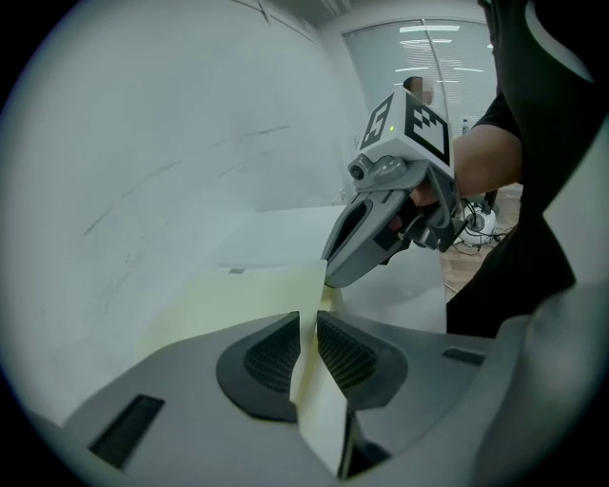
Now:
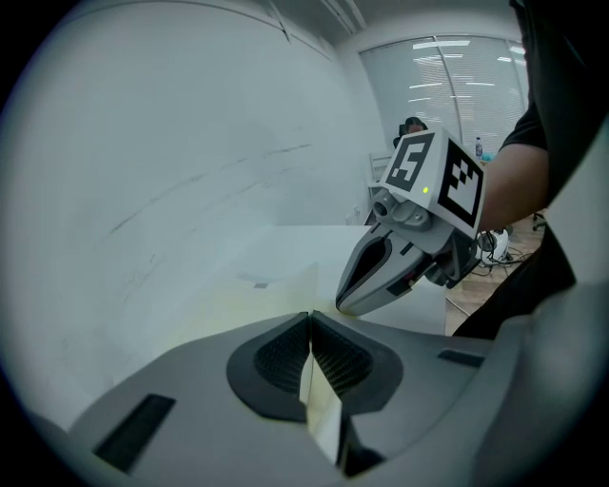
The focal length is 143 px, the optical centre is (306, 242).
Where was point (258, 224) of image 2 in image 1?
[237, 211]
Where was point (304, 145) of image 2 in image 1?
[284, 126]
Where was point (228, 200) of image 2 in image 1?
[203, 187]
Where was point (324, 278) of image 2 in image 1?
[307, 262]
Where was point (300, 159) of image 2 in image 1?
[280, 141]
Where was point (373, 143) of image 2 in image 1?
[357, 125]
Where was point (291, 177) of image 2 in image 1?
[271, 160]
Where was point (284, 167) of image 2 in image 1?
[262, 150]
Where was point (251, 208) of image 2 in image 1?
[229, 195]
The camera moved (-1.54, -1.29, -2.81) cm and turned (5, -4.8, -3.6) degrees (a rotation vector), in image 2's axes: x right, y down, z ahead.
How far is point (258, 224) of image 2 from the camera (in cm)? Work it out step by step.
Match in image 1: (237, 211)
Lens distortion: small
With the camera's turn undone = (237, 211) rotated by (-5, 4.8, 3.6) degrees = (254, 221)
Parallax in x = 254 - 258 = -4 px, too small to triangulate
Estimated depth ≈ 59.2 cm
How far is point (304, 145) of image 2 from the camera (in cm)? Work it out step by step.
Match in image 1: (284, 126)
Lens distortion: too large to triangulate
Estimated depth ≈ 78.7 cm
